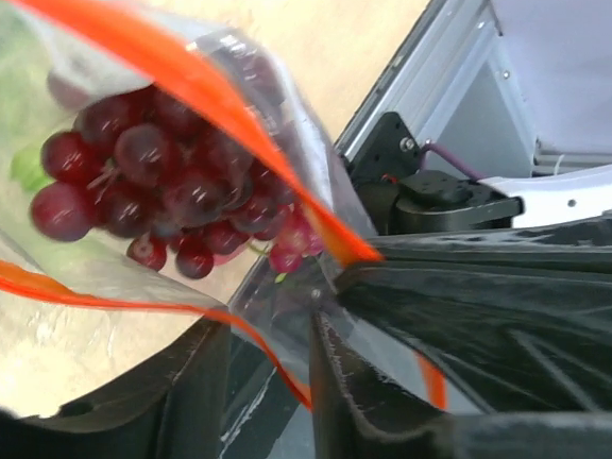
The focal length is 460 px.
Q: What's the depth of the point at (483,203) in this frame?
A: 12.0in.
Q: What's the depth of the point at (238,419) in this frame?
A: 15.0in.
Q: What's the depth of the point at (206,439) in this frame?
A: 3.6in.
Q: What's the depth of the point at (413,112) in this frame?
A: 18.3in.
Q: What's the depth of the point at (436,225) in this frame?
A: 12.1in.
